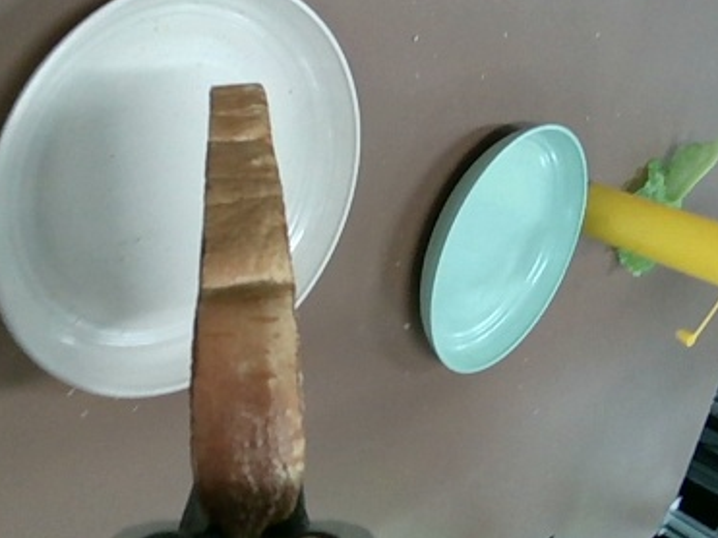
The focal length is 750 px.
[INFO] depth of point (x=151, y=306): 14.0 in.
[INFO] point (x=151, y=306) distance from point (x=384, y=256): 7.5 in.
[INFO] point (x=384, y=256) camera range: 19.8 in.
[INFO] camera-to-point (x=544, y=111) distance: 23.2 in.
